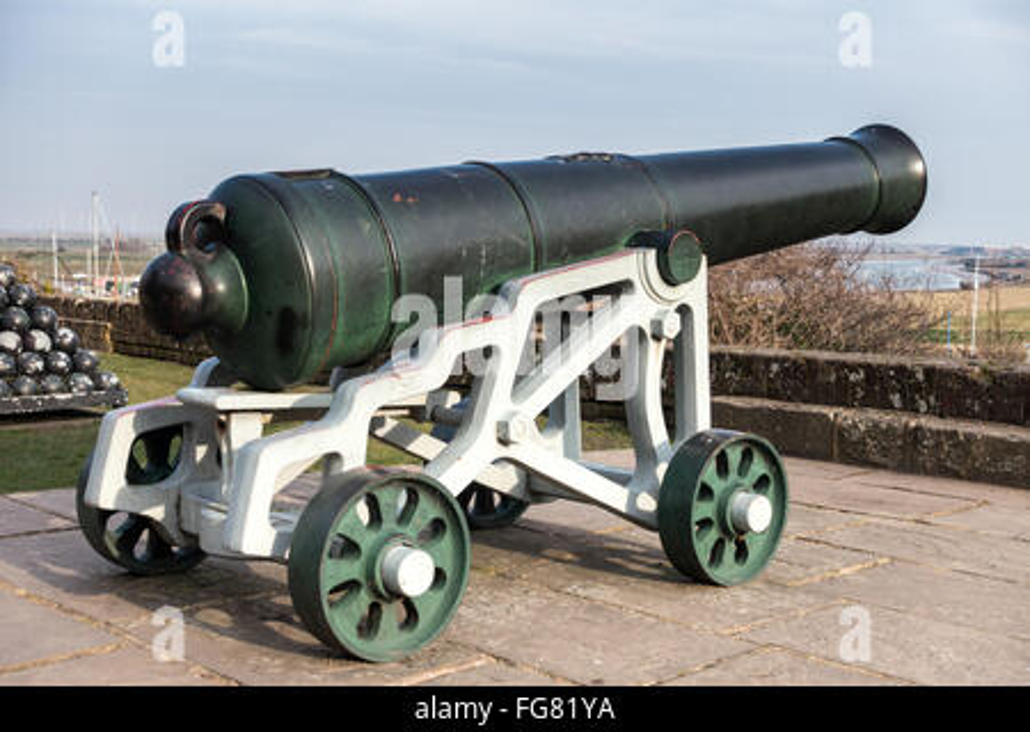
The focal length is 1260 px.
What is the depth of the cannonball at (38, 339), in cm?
969.5
